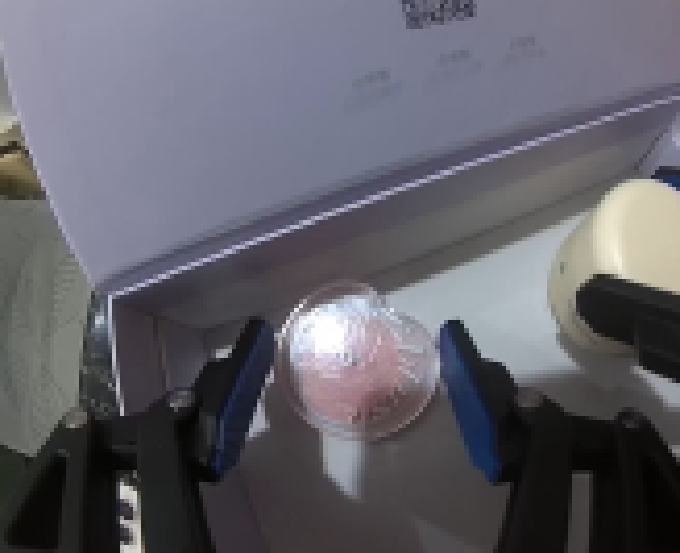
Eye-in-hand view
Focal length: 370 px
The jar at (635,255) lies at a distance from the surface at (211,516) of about 148 millimetres.
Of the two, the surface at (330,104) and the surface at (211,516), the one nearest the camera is the surface at (330,104).
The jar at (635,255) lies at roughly 79 millimetres from the camera.
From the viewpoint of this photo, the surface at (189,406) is 77 millimetres away.
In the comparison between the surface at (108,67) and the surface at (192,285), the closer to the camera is the surface at (108,67).
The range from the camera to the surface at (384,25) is 69 millimetres.
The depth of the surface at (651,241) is 78 millimetres.
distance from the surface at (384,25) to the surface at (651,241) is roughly 93 millimetres
